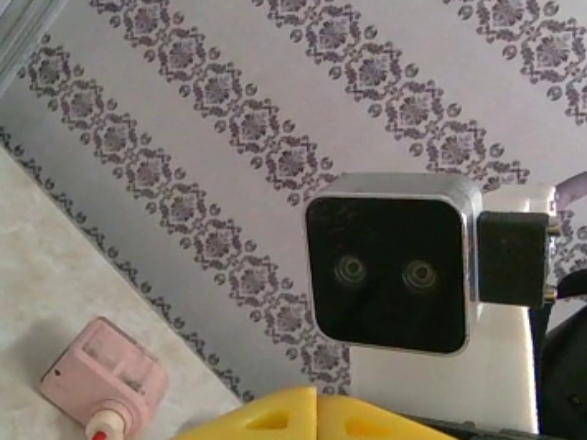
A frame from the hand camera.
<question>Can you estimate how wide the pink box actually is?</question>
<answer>3.3 in</answer>
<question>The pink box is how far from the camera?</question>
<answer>19.5 in</answer>
